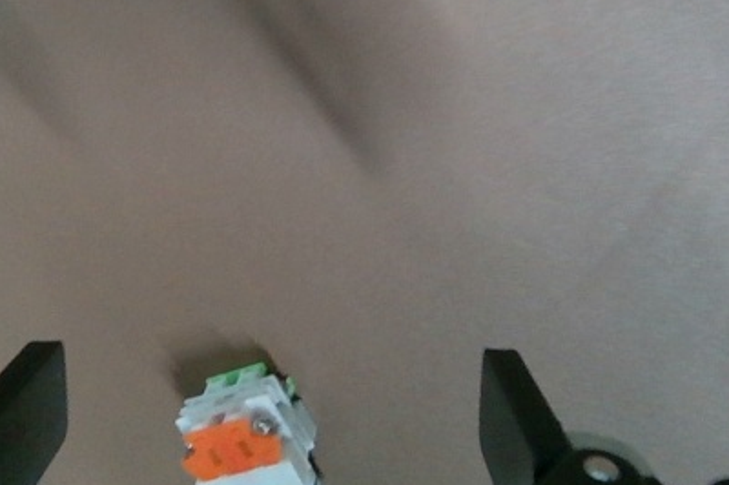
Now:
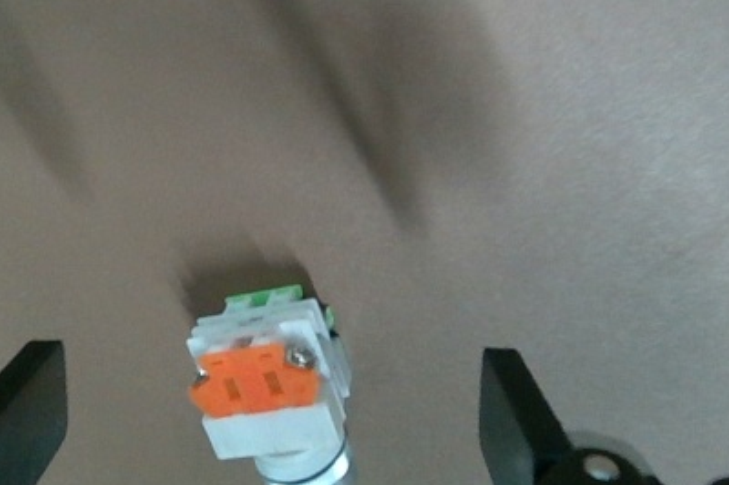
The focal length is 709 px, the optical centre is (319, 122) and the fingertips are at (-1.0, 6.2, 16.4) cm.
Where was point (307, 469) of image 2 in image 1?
out of view
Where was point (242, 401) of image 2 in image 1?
[224, 465]
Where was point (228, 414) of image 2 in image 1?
[215, 477]
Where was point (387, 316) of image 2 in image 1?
[348, 361]
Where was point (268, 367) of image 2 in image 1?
[239, 437]
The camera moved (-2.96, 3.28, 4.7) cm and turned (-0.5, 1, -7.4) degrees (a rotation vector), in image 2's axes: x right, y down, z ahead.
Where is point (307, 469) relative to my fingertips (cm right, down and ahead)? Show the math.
In image 1: out of view, so can't triangulate
Estimated depth ≈ 19.8 cm
Right of the camera = (x - centre x) × depth / focal length = (307 - 319) × 19.8 / 709 = -0.3 cm
Down from the camera = (y - centre y) × depth / focal length = (469 - 122) × 19.8 / 709 = 9.7 cm
From the fingertips = (right, down, depth) - fingertips = (-0.3, 9.7, 19.8) - (-1.0, 6.2, 16.4) = (0.7, 3.5, 3.4) cm
If I closed now, would that point be between the fingertips? no
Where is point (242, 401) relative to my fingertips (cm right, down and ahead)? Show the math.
In image 1: (224, 465)
Lens distortion: small
Corrected for the turn = (224, 465) rotated by (0.5, -1, 7.4) degrees = (169, 443)
Shift in x = 169 - 242 = -73 px
Pixels from centre = 169 - 319 = -150 px
Depth = (focal length × move right - pixels from centre × move ahead) / shift = (709 × (-2.96) - (-150) × 4.7) / (-73) = (-2098.64 - (-705)) / (-73) = -1393.64 / (-73) = 19.1 cm
Right of the camera = (x - centre x) × depth / focal length = (242 - 319) × 19.1 / 709 = -2.1 cm
Down from the camera = (y - centre y) × depth / focal length = (401 - 122) × 19.1 / 709 = 7.5 cm
From the fingertips = (right, down, depth) - fingertips = (-2.1, 7.5, 19.1) - (-1.0, 6.2, 16.4) = (-1.1, 1.3, 2.7) cm
If I closed now, would that point be between the fingertips? no
